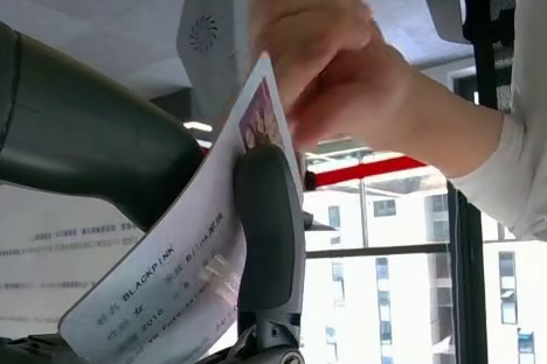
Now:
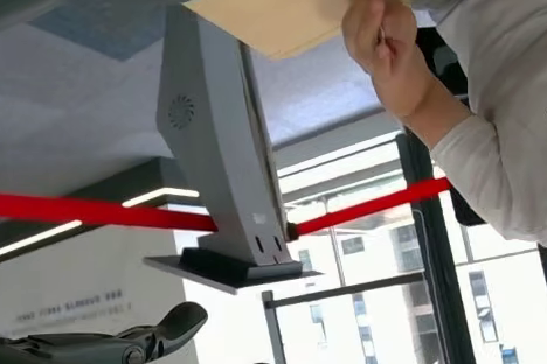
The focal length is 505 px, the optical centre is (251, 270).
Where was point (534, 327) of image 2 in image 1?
out of view
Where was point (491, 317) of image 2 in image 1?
[514, 300]
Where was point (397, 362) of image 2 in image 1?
[411, 331]
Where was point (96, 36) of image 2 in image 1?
out of view
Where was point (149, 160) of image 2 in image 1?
[177, 90]
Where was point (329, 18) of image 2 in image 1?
out of view
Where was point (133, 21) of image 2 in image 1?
out of view
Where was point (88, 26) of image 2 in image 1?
out of view
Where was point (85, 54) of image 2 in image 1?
out of view
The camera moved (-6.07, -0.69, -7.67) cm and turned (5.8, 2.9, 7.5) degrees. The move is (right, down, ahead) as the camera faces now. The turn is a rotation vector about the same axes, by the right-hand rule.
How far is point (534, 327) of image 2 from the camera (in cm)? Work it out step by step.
Same point in image 1: out of view, so can't triangulate
Depth by eye ≈ 323.2 cm
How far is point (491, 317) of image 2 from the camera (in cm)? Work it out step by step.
Same point in image 1: (514, 300)
Lens distortion: small
Without the rotation = (514, 300) rotated by (-5.8, -2.9, -7.5) degrees = (489, 318)
Shift in x = 489 - 491 = -2 px, too small to triangulate
Depth by eye ≈ 336.4 cm
